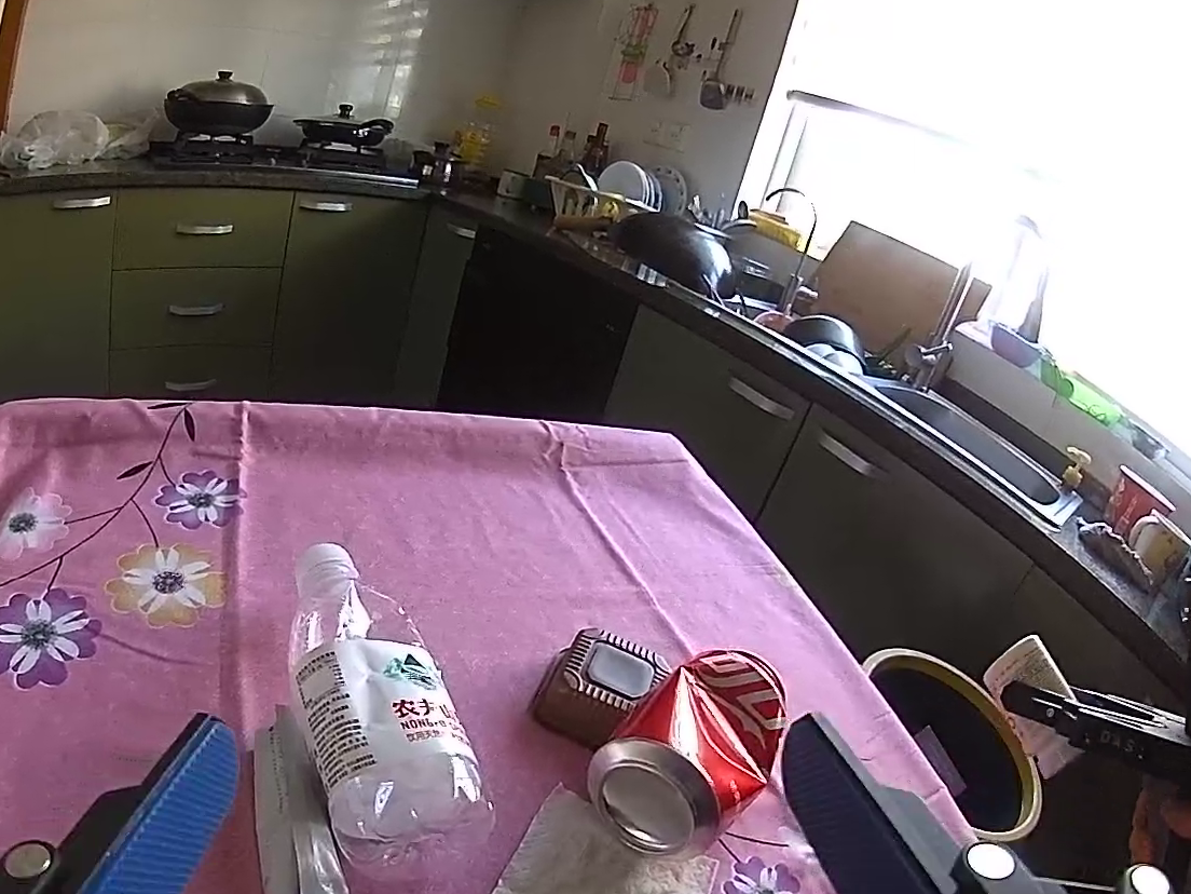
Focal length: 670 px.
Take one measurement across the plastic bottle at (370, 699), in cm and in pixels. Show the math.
Physical size: about 5.8 cm
Endpoints: (301, 722), (441, 677)
Size in the image = sqrt((441 - 301)^2 + (722 - 677)^2) = 147 px
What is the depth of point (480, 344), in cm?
158.3
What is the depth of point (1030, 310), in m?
0.807
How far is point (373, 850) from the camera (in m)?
0.236
